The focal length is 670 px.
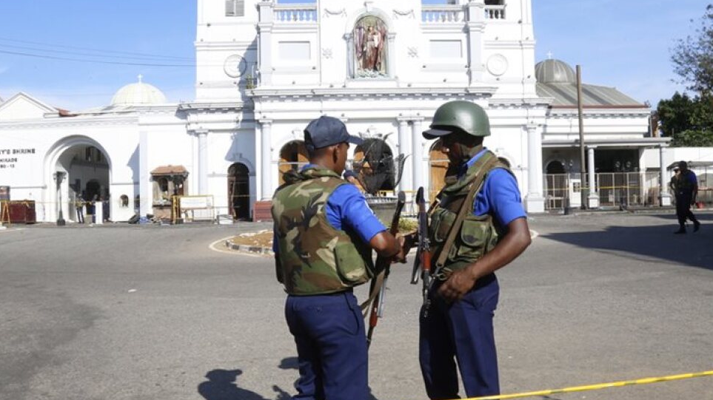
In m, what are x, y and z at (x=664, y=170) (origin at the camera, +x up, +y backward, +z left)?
(1.64, -36.90, -16.97)

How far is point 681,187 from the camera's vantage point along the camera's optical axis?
1487cm

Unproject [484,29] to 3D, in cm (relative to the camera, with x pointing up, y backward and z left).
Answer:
(925, -3607, -695)

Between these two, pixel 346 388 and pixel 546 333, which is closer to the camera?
pixel 346 388

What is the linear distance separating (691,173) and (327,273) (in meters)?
13.9

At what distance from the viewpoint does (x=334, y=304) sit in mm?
3095

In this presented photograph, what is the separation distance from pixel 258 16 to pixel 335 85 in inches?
225

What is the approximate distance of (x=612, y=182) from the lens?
38.1 m

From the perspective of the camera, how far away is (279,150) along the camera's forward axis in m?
32.9

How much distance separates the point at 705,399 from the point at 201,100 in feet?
109

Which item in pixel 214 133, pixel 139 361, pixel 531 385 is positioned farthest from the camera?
pixel 214 133

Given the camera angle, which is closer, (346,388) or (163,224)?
(346,388)

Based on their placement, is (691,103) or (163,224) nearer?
(163,224)

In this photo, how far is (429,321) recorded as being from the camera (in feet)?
11.3

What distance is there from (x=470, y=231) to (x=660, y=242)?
1227cm

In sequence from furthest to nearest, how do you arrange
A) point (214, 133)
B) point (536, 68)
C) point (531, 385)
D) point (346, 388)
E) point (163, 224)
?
point (536, 68)
point (214, 133)
point (163, 224)
point (531, 385)
point (346, 388)

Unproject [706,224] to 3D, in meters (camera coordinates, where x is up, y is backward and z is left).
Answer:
(-0.67, -18.42, -9.61)

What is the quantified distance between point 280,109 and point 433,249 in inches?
1179

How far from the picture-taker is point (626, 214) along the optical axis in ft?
87.5

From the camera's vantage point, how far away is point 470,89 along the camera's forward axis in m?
33.1

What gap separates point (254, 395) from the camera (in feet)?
15.0

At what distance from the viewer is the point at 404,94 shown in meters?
33.0

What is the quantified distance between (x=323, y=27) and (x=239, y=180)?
9.04 m
